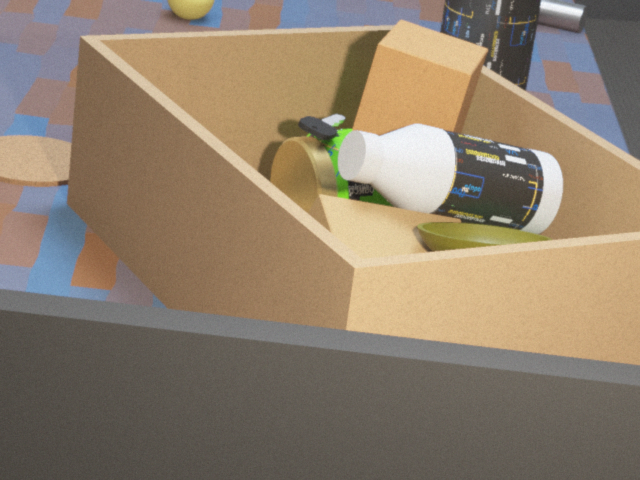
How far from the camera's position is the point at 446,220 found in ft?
3.979

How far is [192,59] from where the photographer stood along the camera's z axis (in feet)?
4.442

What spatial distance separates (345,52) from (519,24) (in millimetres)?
211

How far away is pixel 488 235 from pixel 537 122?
127 millimetres

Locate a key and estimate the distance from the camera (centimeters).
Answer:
(321, 127), 131.1 centimeters

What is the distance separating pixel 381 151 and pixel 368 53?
0.251 m

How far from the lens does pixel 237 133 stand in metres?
1.395

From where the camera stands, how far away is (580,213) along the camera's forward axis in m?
1.266

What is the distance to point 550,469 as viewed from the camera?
834 millimetres

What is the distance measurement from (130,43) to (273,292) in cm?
29.6

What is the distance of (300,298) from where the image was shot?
1.072 m

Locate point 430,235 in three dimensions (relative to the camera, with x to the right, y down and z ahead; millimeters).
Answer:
(64, -3, 1148)

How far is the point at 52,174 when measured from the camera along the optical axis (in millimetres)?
1399

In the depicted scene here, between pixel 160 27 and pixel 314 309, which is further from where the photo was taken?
pixel 160 27

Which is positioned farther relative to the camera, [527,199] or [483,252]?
[527,199]

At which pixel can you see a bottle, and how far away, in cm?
[456,176], 119.7 cm

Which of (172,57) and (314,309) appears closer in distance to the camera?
(314,309)

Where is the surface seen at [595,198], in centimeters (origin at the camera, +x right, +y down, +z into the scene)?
(17.3, -2.6, 125.1)

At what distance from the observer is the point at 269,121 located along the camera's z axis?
4.604 ft
